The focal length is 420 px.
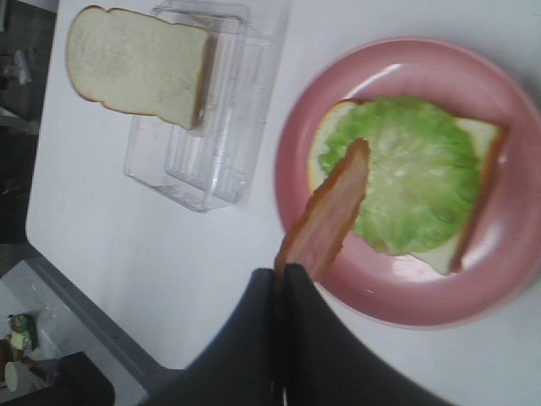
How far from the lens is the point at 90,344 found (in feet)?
3.44

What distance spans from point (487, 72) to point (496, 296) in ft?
0.47

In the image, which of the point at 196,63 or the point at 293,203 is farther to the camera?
the point at 196,63

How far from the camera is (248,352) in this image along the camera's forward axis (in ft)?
0.25

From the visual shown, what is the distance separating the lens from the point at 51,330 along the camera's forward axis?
46.02 inches

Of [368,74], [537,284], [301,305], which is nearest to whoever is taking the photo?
[301,305]

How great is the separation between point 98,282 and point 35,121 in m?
2.06

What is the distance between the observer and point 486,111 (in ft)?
0.96

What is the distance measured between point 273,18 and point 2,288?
136.2 centimetres

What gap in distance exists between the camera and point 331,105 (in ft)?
1.17

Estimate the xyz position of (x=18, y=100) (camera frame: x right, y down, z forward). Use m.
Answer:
(-1.433, -0.497, 2.427)

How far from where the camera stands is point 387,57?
1.069ft

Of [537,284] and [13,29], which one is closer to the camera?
[537,284]

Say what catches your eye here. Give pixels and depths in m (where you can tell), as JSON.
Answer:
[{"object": "bacon strip", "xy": [325, 218]}, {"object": "lettuce", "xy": [414, 173], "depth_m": 0.297}]

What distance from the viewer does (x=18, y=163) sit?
1.89 m

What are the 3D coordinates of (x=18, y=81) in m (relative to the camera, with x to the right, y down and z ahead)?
(-1.437, -0.605, 2.434)

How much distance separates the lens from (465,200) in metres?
0.28
